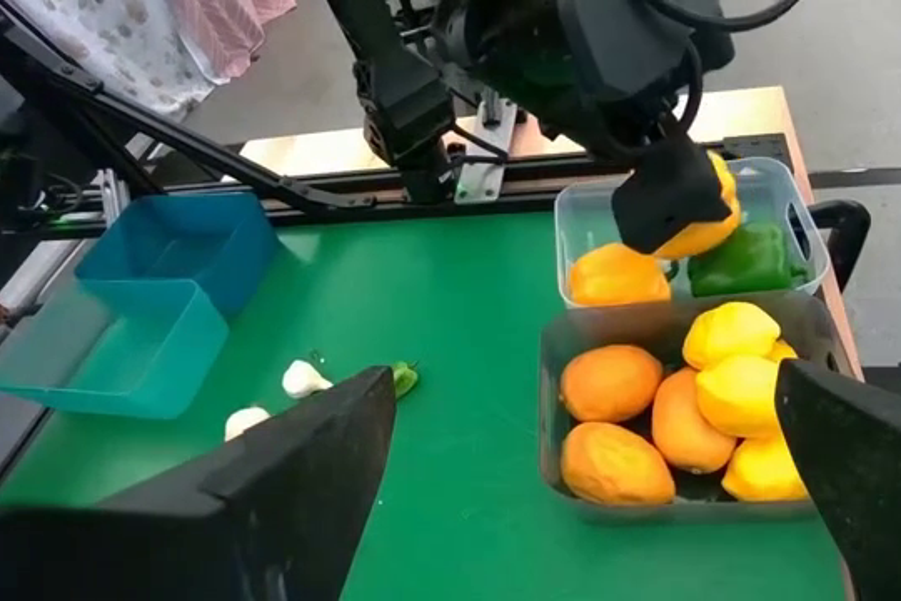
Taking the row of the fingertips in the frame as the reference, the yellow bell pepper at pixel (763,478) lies below it.
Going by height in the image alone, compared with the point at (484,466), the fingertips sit higher.
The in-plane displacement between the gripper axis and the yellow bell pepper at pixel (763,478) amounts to 142 millimetres to the right and 170 millimetres down.
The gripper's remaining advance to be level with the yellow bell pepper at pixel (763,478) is 183 millimetres.
